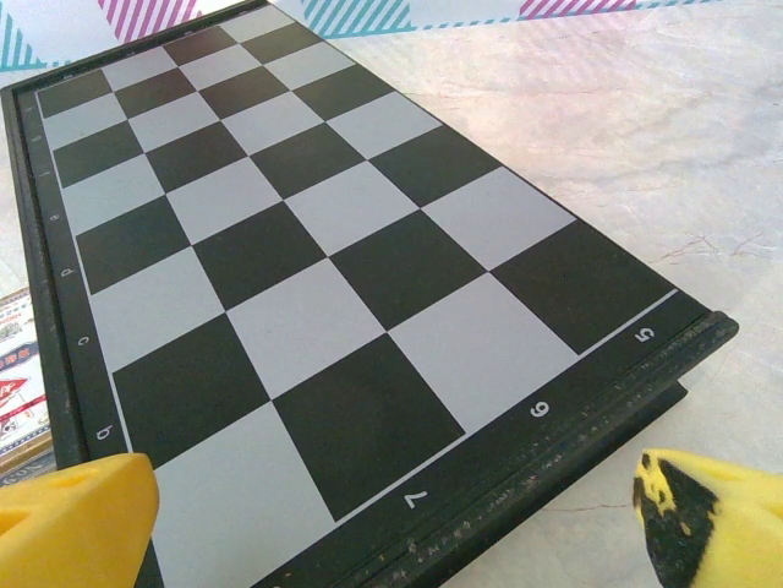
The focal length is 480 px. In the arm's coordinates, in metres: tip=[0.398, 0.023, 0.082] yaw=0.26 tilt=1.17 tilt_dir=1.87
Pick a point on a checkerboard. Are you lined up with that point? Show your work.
Checkerboard: at (324, 309)
Where the gripper would land, going straight down: (405, 519)
Gap right in the picture ≈ -0.024 m
Gap up in the picture ≈ 0.065 m
Picture right, in the arm's axes = (cos(yaw), sin(yaw)) = (cos(0.26), sin(0.26)) = (0.966, 0.257)
Picture up, in the arm's axes = (-sin(yaw), cos(yaw)) = (-0.257, 0.966)
Move = gap right × picture right + gap up × picture up = -0.024 × (0.966, 0.257) + 0.065 × (-0.257, 0.966) = (-0.040, 0.057) m
Target = tip + move = (0.398, 0.023) + (-0.040, 0.057) = (0.358, 0.080) m
Length of the move = √((-0.040)² + 0.057²) = 0.070 m
Lined up (within 0.02 m)? 0.070 ≥ 0.02, so no
